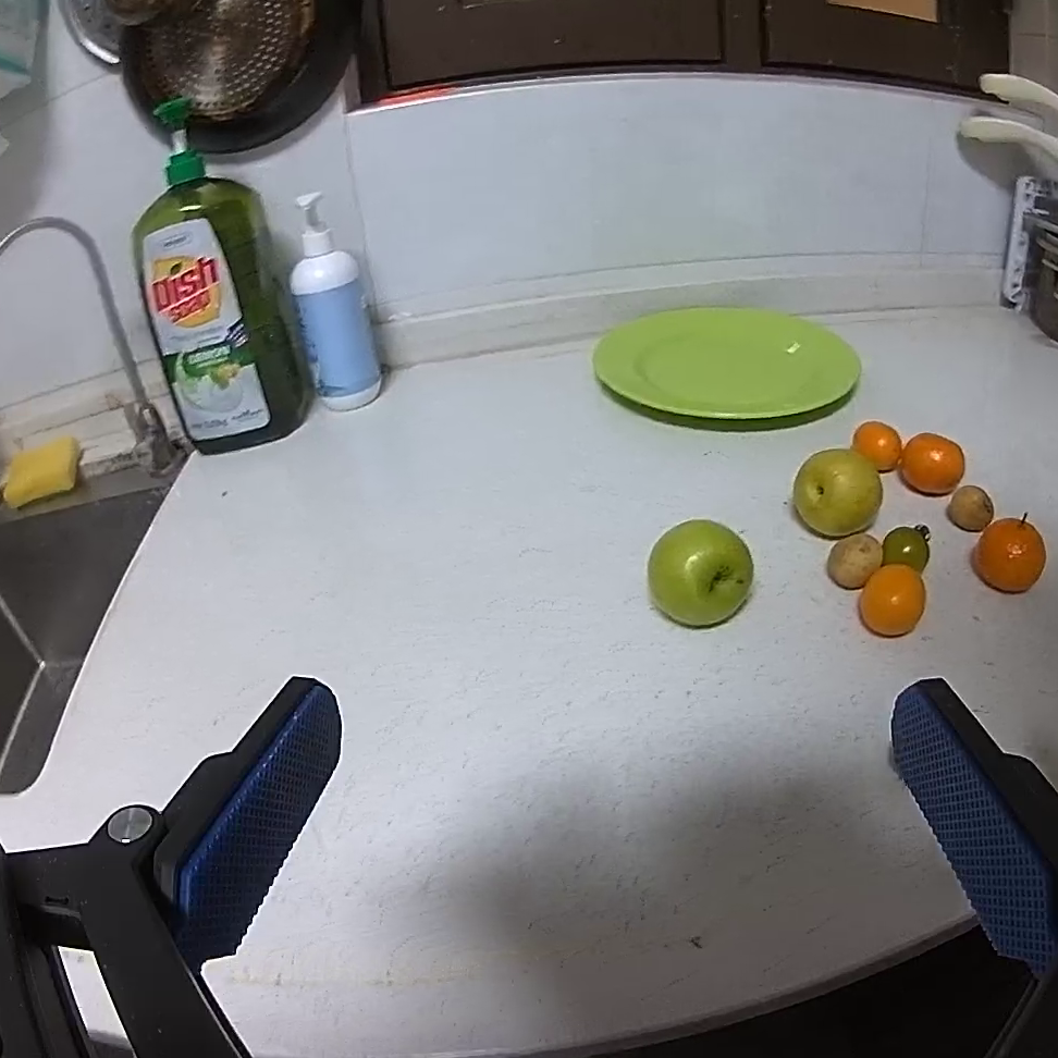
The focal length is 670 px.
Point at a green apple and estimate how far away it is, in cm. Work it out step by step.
Location: (701, 571)
Endpoints: (700, 519), (700, 628)
Size in the image = 628 - 519 = 109 px
Physical size: about 5.1 cm
Distance = focal length * physical size / size in the image = 670 * 5.1 / 109 = 31.3 cm
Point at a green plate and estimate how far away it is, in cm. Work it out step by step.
Location: (726, 365)
Endpoints: (592, 367), (861, 367)
Size in the image = 861 - 592 = 269 px
Physical size: about 22.2 cm
Distance = focal length * physical size / size in the image = 670 * 22.2 / 269 = 55.3 cm
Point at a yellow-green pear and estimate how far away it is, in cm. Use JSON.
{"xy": [836, 491], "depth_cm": 34.8}
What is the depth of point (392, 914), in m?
0.202
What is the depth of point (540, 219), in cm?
58.5
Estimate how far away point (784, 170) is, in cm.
60.1
